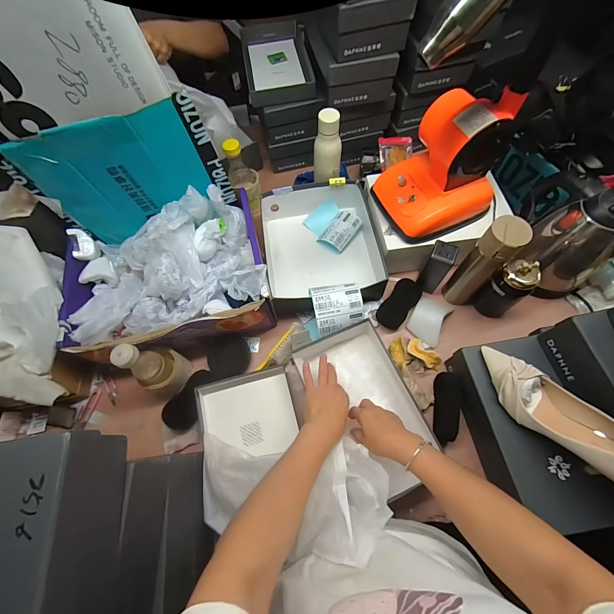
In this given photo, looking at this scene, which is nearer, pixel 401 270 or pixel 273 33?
pixel 401 270

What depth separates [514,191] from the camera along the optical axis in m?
0.76

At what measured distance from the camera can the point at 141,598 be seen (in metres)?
0.33

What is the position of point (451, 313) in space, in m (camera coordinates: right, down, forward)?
(0.333, 0.014, 0.683)

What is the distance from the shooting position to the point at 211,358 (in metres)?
0.65

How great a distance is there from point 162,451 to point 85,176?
55.9 centimetres

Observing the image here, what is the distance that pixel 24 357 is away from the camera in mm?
582

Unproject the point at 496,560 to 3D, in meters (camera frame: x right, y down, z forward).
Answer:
(0.205, 0.275, 0.322)

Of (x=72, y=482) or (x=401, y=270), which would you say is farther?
(x=401, y=270)

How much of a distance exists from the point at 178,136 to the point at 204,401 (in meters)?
0.51

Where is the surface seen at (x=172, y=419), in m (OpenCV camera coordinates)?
(-0.277, 0.231, 0.610)

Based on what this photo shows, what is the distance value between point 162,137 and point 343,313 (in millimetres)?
469

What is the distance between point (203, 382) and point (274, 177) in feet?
2.09

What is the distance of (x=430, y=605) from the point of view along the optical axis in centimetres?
23.2

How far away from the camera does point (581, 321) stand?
0.47 m

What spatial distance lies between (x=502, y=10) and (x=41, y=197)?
1.00 metres

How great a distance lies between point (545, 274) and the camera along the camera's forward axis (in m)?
0.68

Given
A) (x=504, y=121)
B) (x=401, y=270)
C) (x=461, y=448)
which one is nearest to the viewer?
(x=504, y=121)

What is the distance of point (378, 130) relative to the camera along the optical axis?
0.83 metres

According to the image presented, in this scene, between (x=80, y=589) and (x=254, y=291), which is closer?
(x=80, y=589)

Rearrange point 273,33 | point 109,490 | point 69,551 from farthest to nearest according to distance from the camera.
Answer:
point 273,33 → point 109,490 → point 69,551

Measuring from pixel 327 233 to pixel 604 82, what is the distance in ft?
2.17

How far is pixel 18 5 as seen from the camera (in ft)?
1.19
